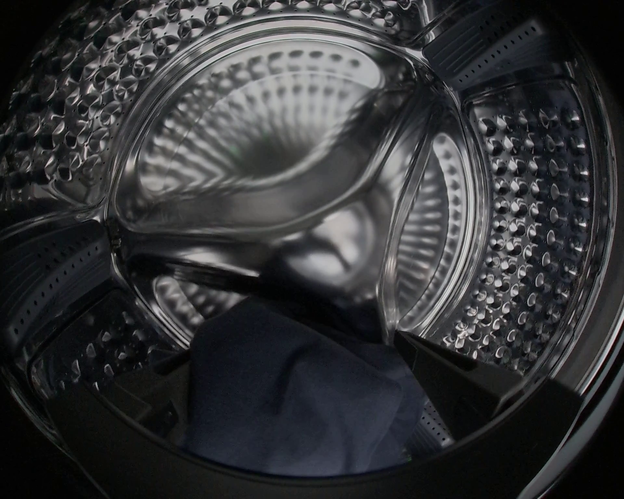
1. Give me the depth of the spot at (176, 334). (Unit: metres) Reply in plain English.
The spot at (176, 334) sits about 0.176 meters away.
